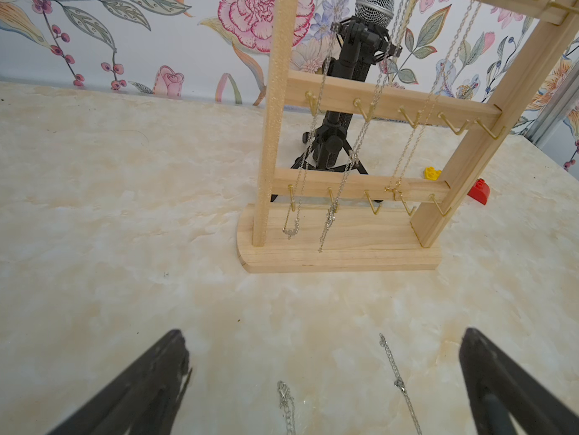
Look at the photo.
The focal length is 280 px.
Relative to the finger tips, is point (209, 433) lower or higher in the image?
lower
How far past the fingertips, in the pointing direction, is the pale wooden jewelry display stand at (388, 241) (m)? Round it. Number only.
0.22
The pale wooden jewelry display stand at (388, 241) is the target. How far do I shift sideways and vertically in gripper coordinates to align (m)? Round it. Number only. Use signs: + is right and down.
[0.08, 0.12]
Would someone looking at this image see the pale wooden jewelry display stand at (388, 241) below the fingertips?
no
